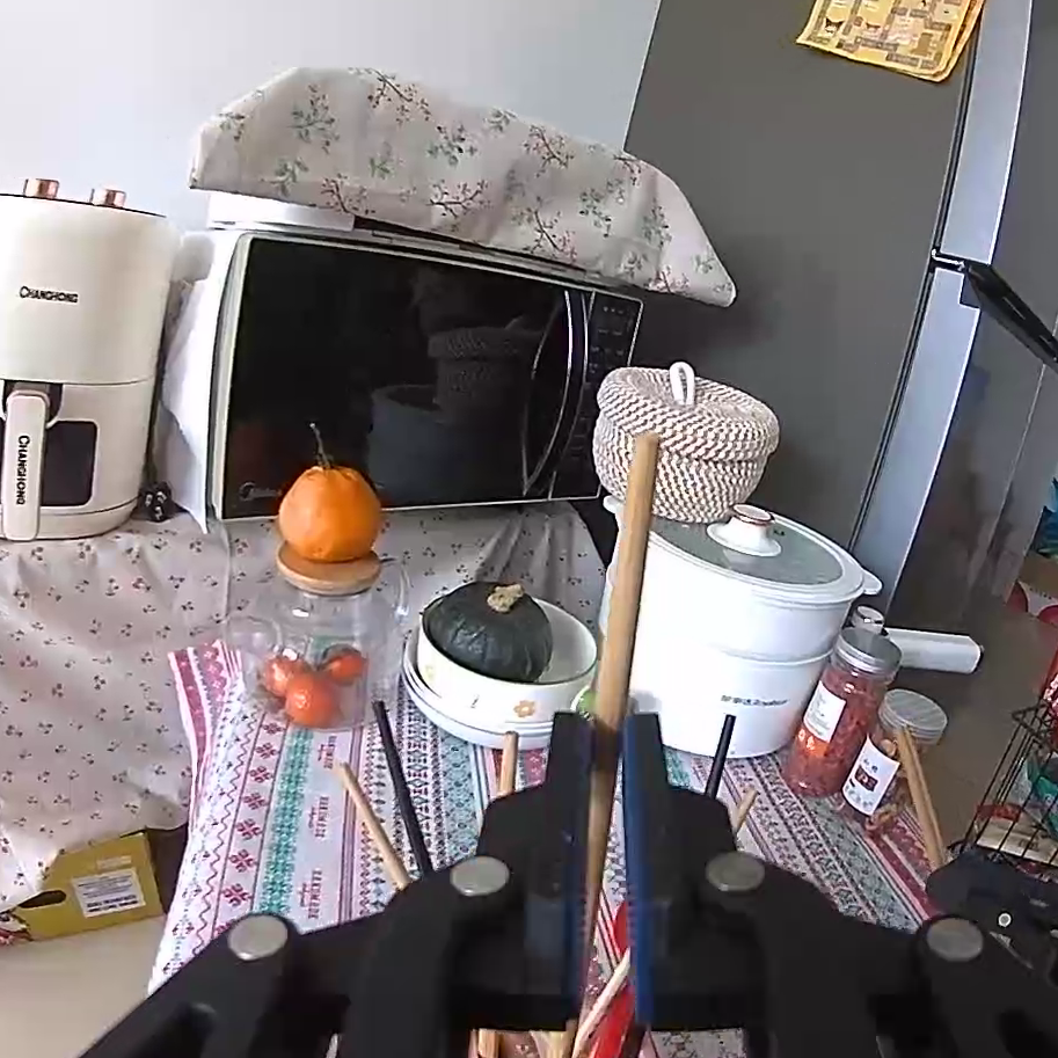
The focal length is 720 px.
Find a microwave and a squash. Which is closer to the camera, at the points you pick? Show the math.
Microwave: at (445, 367), depth ~ 64.1 cm
Squash: at (483, 624), depth ~ 54.3 cm
Depths: 54.3 < 64.1
Closer to the camera: squash
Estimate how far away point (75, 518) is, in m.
0.490
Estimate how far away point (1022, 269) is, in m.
0.720
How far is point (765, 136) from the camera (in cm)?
80.8
